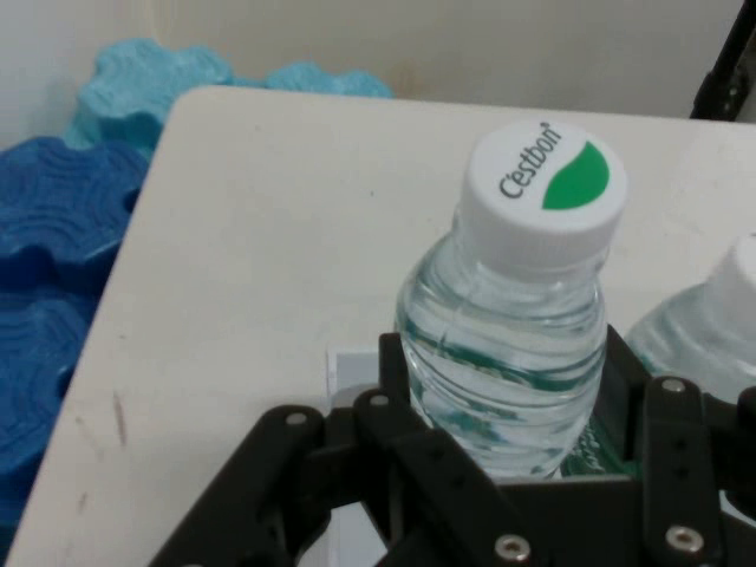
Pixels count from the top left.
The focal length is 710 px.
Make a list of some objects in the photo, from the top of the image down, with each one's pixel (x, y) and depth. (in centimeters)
- light blue plastic object: [305, 76], 66.3 cm
- light blue plastic object: [132, 90], 63.0 cm
- dark blue plastic object: [65, 212], 51.2 cm
- dark blue plastic object: [41, 341], 44.5 cm

